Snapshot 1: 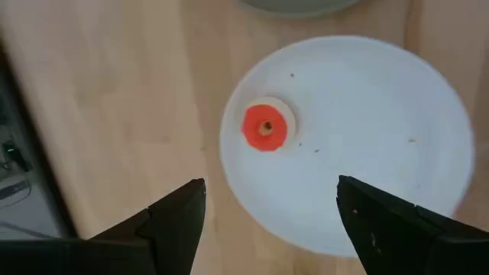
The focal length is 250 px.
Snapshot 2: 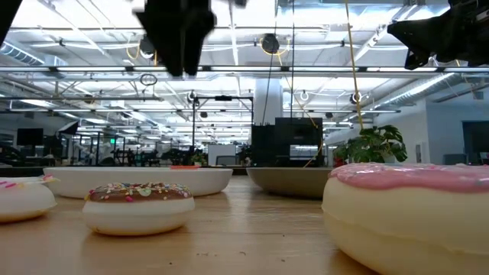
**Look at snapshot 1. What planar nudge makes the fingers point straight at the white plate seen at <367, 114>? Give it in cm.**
Right by 8.9 centimetres, up by 0.6 centimetres.

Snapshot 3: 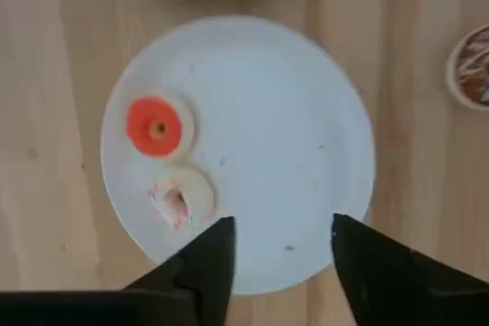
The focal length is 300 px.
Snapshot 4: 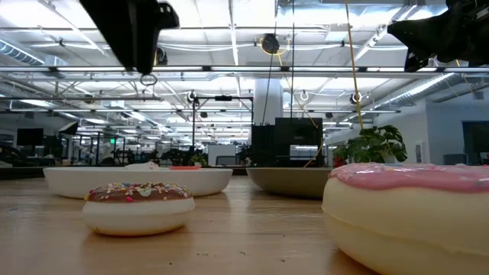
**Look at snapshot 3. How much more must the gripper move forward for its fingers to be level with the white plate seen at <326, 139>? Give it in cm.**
~10.6 centimetres.

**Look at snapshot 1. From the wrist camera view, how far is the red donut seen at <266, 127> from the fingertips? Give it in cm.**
~12.3 centimetres.

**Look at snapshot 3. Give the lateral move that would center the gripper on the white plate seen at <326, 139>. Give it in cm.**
Right by 4.0 centimetres.

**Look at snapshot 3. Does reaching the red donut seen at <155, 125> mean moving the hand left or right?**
Left.

